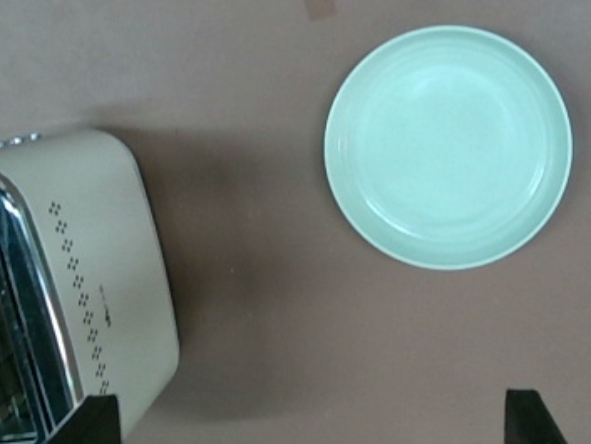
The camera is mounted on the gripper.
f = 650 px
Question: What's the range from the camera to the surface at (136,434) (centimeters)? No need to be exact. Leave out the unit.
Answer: 67

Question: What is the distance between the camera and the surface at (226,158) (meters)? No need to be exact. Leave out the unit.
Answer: 0.58

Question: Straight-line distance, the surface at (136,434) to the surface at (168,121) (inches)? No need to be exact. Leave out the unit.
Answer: 12

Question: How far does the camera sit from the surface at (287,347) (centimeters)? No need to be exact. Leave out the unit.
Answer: 62

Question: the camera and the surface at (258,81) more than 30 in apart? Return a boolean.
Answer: false

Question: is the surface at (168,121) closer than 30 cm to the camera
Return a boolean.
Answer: false

